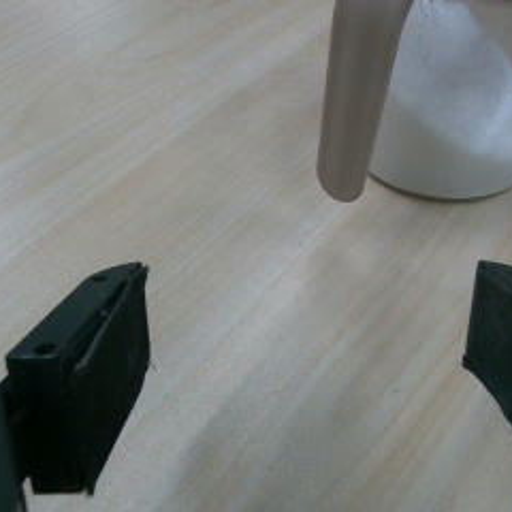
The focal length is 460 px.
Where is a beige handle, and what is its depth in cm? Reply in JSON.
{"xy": [368, 48], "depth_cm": 10.8}
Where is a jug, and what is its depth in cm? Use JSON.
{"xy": [487, 56], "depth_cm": 13.2}
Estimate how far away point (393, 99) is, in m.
0.152
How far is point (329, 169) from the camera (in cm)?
14.0
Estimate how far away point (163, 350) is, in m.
0.143
